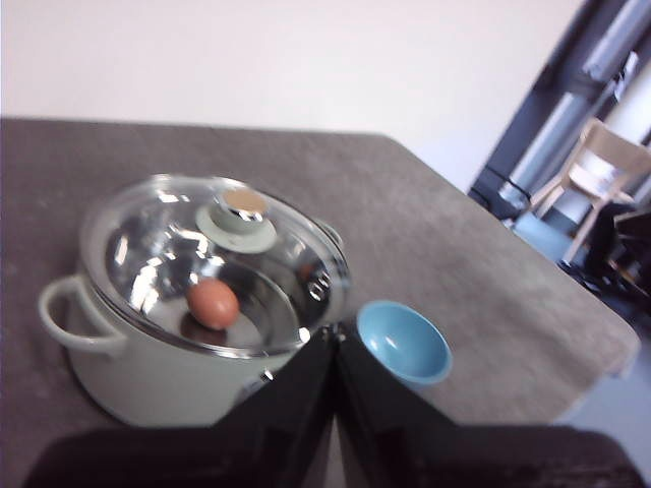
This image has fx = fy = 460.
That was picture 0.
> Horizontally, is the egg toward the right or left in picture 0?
Left.
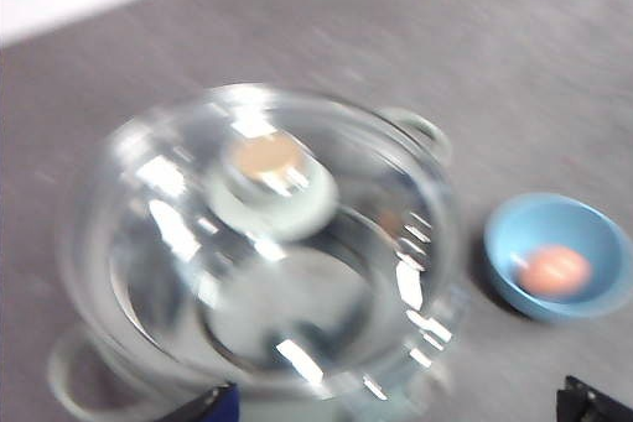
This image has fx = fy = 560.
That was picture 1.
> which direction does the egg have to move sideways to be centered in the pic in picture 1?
Left.
